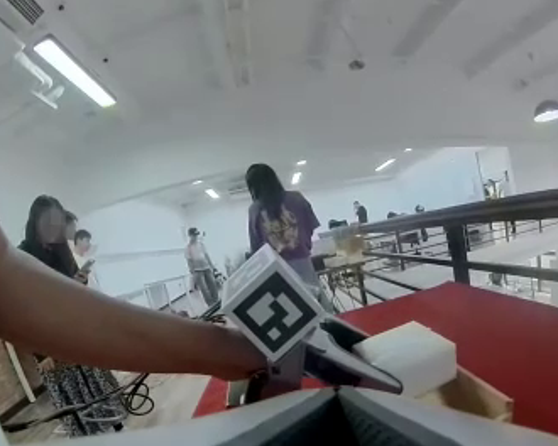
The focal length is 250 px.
Q: In this picture, how far from the camera is the point at (318, 176), in feet?
A: about 17.9 ft
Q: the depth at the point at (169, 223), in feet?
A: about 18.9 ft
Q: How far is the point at (289, 163) from me, looking through this camera, in feet?
A: about 12.8 ft
